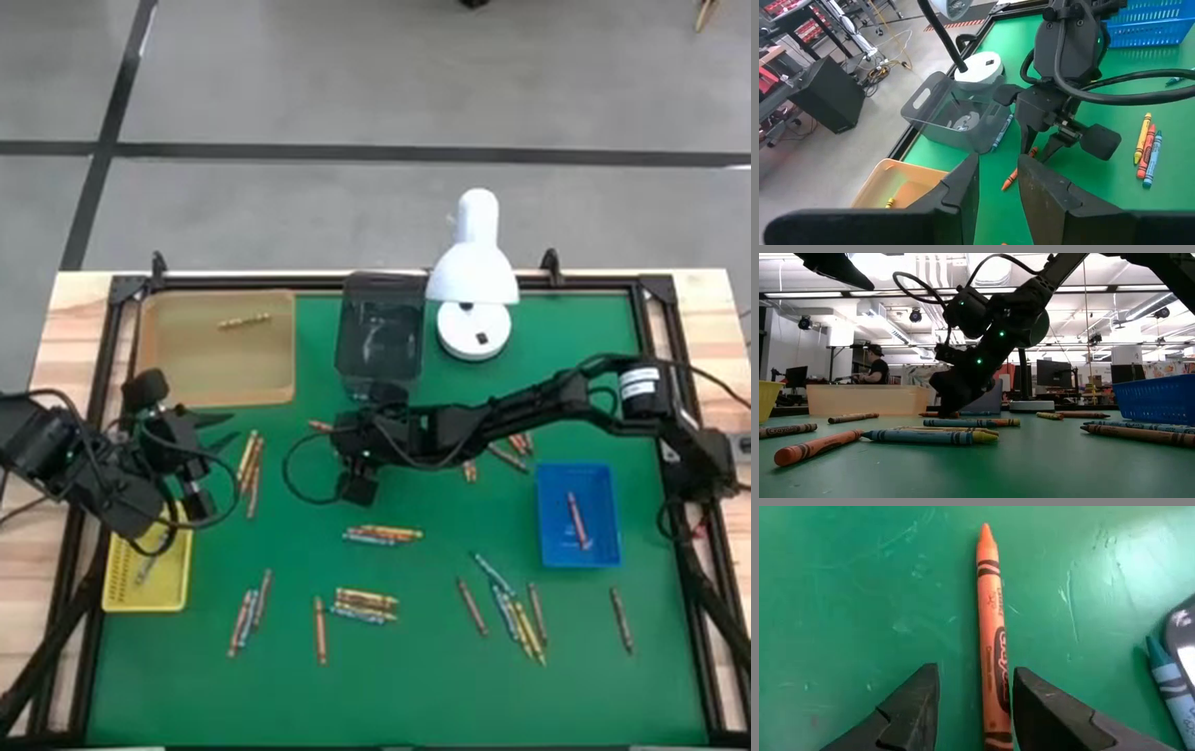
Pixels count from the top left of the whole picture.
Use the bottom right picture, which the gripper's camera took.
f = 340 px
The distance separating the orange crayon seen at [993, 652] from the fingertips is 12 millimetres.
